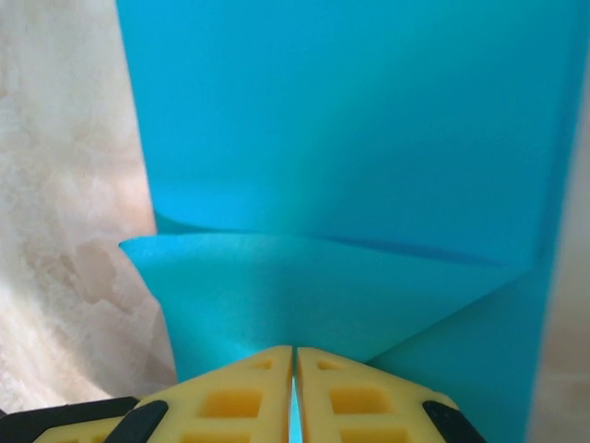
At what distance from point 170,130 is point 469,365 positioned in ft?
0.288

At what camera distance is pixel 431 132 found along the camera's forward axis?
0.061 metres

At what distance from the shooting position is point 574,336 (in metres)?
0.059

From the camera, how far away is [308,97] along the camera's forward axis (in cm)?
7.1

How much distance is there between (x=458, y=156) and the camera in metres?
0.060

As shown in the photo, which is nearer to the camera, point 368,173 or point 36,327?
point 368,173

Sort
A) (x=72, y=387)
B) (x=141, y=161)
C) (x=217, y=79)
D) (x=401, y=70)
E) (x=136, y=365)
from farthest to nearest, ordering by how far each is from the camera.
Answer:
(x=72, y=387) → (x=136, y=365) → (x=141, y=161) → (x=217, y=79) → (x=401, y=70)

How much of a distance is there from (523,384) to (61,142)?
147 millimetres

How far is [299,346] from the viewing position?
3.62 inches

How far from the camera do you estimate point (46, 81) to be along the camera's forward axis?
11.8 cm

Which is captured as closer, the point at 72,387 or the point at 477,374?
the point at 477,374

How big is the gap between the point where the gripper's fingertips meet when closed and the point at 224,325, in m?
0.025

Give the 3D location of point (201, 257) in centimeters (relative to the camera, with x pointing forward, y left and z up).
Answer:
(10.1, 2.6, -0.9)

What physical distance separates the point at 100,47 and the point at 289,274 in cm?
8.2

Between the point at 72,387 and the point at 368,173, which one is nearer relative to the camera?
the point at 368,173

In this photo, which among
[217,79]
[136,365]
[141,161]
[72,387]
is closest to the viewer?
[217,79]

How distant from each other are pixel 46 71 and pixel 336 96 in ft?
0.340

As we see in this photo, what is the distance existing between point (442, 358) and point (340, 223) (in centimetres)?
3.4

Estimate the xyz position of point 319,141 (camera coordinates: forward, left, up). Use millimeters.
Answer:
(73, -5, 17)

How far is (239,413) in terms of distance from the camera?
0.072m

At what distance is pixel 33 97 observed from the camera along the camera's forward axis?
0.125m

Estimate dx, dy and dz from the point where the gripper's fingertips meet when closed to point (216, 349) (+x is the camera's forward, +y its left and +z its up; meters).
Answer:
(0.017, 0.025, -0.002)

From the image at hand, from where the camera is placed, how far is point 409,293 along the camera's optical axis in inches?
2.84

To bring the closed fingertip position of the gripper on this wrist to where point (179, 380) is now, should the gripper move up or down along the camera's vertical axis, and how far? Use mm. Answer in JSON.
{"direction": "down", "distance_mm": 19}

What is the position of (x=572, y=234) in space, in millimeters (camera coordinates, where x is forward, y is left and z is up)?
(56, -43, -1)

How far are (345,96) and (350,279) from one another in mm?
37

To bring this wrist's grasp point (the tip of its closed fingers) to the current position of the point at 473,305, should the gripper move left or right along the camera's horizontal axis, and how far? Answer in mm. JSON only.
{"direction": "right", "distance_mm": 32}
